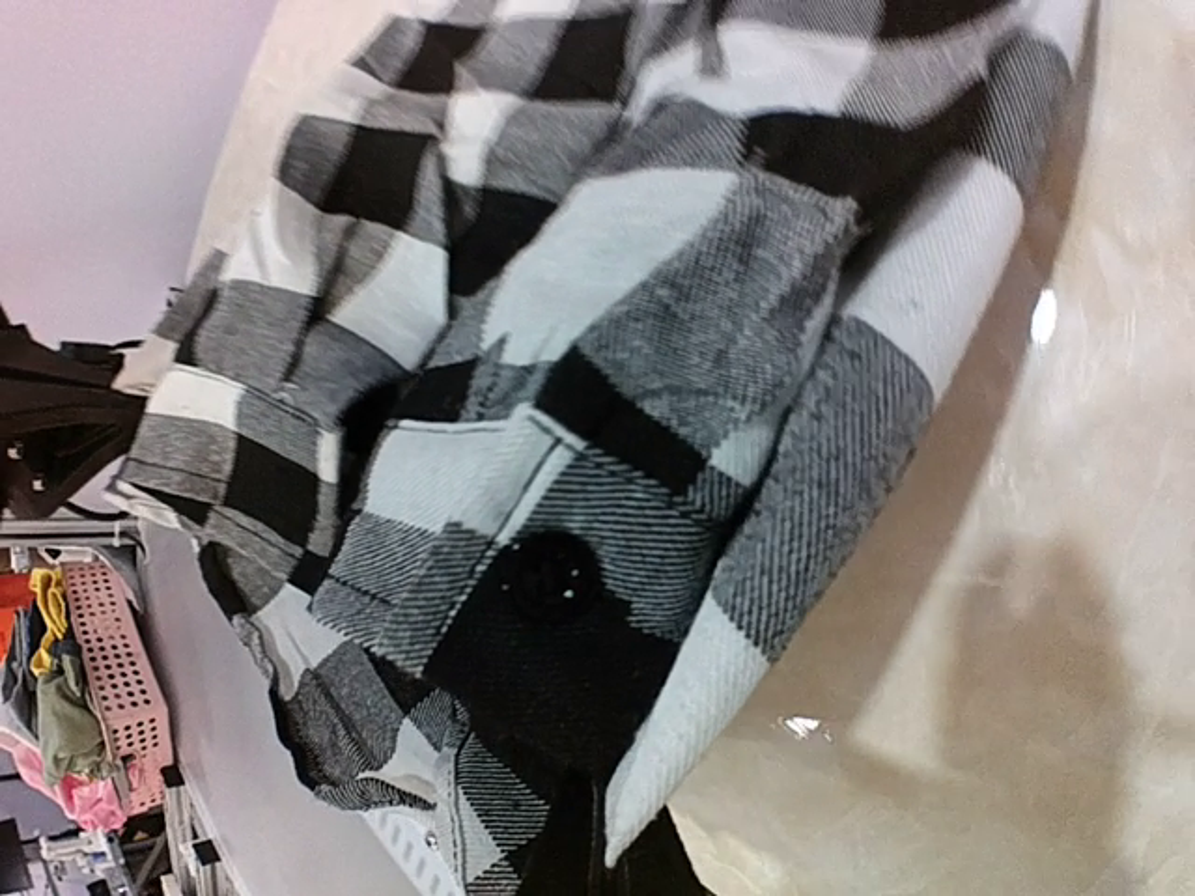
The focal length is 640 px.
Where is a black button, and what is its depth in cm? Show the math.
Position in the image: (549, 574)
Opposite edges: (503, 593), (597, 562)
Size in the image = √((597 − 503)² + (593 − 562)²) = 99 px
Real size ≈ 1.5 cm
Distance from the camera = focal length × real size / size in the image = 640 × 1.5 / 99 = 9.7 cm
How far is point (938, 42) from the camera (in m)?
0.095
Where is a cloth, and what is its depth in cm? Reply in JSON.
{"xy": [648, 196], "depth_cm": 11.4}
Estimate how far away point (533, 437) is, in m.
0.098
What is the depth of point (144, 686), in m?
0.544
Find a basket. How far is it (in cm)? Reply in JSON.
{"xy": [126, 695], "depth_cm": 51.7}
